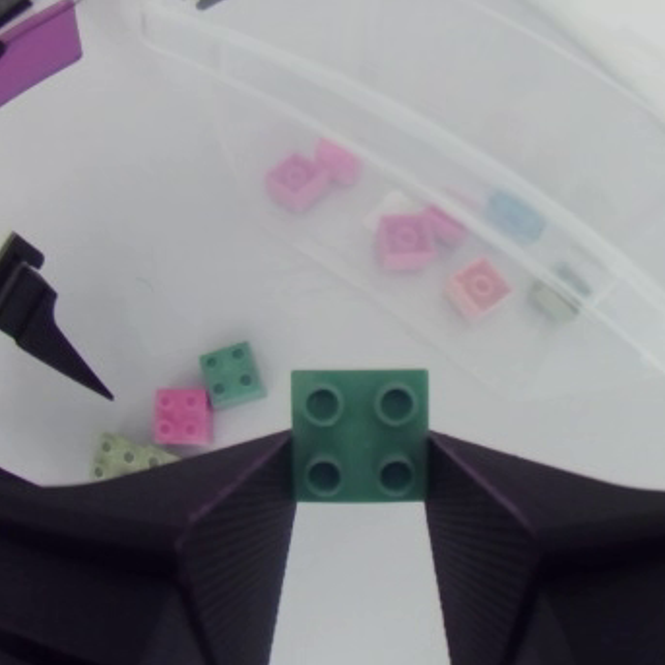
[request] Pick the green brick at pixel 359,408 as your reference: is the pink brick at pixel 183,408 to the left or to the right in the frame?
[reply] left
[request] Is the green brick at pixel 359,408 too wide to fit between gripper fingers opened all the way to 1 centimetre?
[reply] Yes.
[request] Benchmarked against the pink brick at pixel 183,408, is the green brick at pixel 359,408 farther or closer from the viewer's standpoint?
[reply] closer
